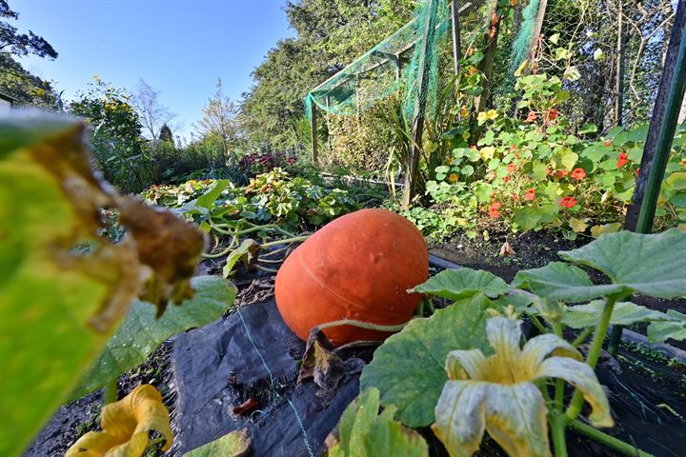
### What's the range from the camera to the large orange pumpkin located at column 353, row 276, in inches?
~32.2 inches.

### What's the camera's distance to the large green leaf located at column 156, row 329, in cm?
~53.4 centimetres.

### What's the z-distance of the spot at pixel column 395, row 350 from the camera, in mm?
~580 millimetres.

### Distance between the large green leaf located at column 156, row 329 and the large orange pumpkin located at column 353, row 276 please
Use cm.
~39.2 centimetres.

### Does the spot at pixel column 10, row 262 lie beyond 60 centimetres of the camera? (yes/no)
No.

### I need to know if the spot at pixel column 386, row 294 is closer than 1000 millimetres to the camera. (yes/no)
Yes.

